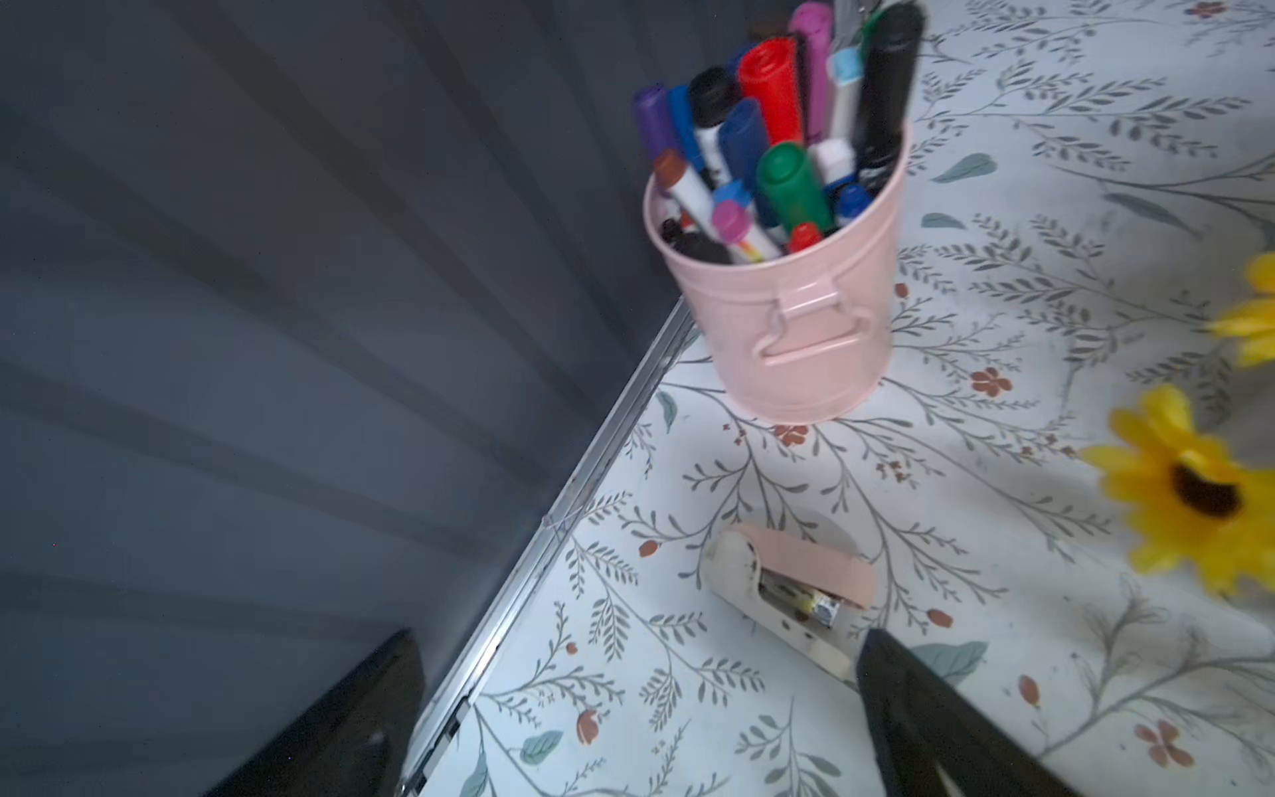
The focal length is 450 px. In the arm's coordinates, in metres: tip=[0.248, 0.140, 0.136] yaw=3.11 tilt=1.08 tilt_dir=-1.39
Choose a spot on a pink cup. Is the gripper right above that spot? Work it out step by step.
Pink cup: pixel (790, 317)
Going straight down, the gripper lands at: (745, 678)
Error right in the image ≈ 0.046 m
Error up in the image ≈ 0.095 m
Image right, in the arm's axes = (cos(yaw), sin(yaw)) = (cos(3.11), sin(3.11)) = (-1.000, 0.032)
Image up, in the arm's axes = (-sin(yaw), cos(yaw)) = (-0.032, -1.000)
Move = error right * image right + error up * image up = 0.046 * (-1.000, 0.032) + 0.095 * (-0.032, -1.000) = (-0.049, -0.094) m
Target = tip + move = (0.248, 0.140) + (-0.049, -0.094) = (0.199, 0.046) m
Distance to move = sqrt((-0.049)^2 + (-0.094)^2) = 0.106 m
Lined up (within 0.02 m)? 0.106 >= 0.02, so no
